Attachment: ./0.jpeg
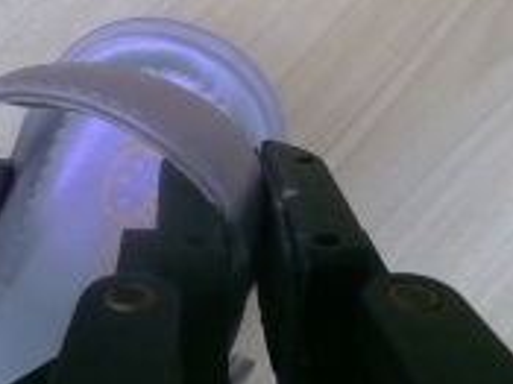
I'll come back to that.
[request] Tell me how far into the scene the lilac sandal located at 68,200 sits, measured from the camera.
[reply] 0.141 metres
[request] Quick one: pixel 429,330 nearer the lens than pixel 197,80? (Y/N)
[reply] Y
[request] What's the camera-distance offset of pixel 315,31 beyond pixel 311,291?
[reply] 0.083 metres
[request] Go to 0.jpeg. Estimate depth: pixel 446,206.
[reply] 0.175 metres
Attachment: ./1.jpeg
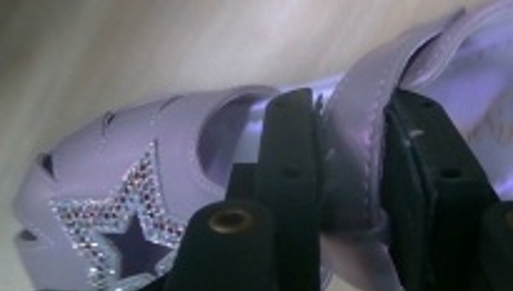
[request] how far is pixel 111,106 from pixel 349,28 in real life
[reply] 0.086 metres
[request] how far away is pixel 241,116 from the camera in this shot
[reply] 0.145 metres
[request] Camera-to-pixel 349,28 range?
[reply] 0.185 metres
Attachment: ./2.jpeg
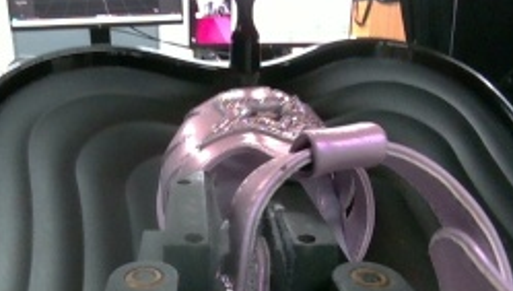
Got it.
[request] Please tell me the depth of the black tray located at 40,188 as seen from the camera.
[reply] 0.180 metres
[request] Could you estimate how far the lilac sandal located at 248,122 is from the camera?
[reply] 0.169 metres
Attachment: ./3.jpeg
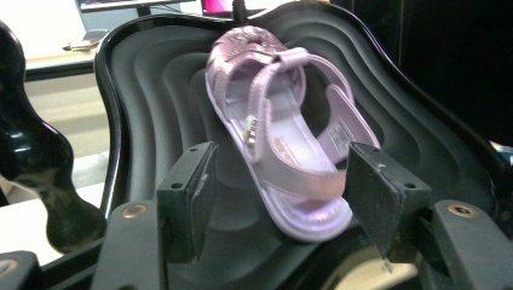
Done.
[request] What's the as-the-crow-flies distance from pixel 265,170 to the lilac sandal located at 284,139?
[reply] 0.053 metres
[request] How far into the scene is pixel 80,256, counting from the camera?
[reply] 0.061 metres
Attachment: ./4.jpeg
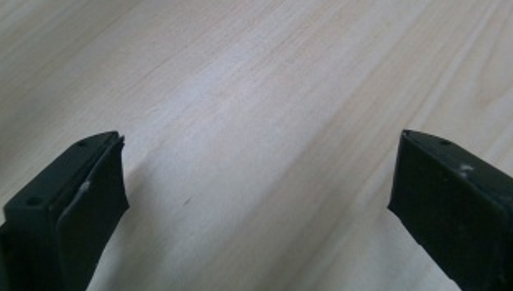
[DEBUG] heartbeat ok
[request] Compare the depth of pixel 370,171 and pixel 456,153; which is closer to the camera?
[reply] pixel 456,153
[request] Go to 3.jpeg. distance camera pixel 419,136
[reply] 0.216 metres
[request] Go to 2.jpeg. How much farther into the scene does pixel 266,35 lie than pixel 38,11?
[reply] 0.224 metres
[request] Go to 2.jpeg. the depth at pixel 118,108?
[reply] 0.222 metres
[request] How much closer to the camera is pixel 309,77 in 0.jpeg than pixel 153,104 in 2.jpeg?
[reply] 0.064 metres
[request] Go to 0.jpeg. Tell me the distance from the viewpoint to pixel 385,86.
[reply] 0.168 metres
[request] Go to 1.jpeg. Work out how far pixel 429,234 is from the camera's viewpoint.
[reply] 0.078 metres
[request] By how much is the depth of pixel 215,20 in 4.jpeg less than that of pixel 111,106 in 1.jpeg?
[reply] 0.058 metres
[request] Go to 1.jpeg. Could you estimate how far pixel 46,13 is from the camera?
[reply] 0.191 metres
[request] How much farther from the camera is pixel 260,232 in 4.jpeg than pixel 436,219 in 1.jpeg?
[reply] 0.036 metres
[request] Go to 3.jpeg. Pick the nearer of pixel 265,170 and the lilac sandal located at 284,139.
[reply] pixel 265,170
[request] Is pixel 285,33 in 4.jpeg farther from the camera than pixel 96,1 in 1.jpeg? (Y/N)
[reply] N
